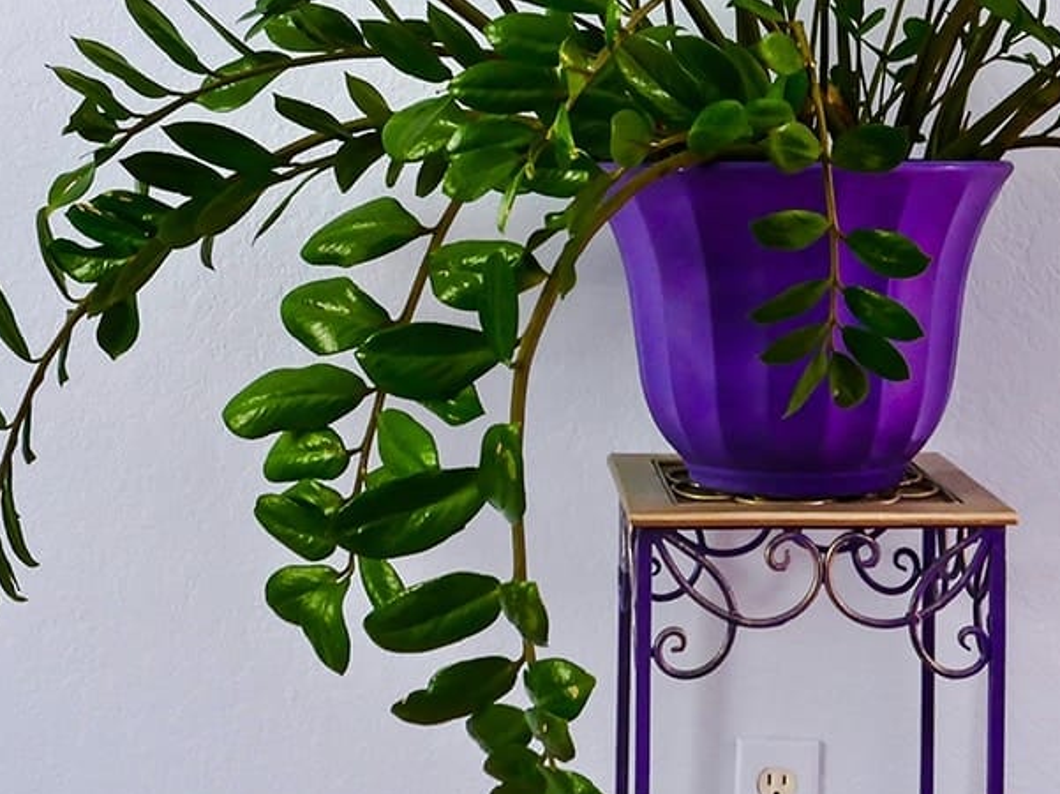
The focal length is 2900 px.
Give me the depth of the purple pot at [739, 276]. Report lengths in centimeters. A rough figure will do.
The camera is 201 cm from the purple pot at [739, 276].
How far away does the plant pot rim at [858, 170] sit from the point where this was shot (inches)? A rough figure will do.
Estimated at 74 in.
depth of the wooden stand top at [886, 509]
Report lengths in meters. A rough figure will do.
Estimated at 2.06 m.
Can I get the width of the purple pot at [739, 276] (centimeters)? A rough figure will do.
It measures about 30 cm.
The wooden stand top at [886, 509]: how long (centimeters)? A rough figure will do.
close to 28 cm
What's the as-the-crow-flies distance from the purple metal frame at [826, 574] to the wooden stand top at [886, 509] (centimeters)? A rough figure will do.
Best guess: 8 cm.
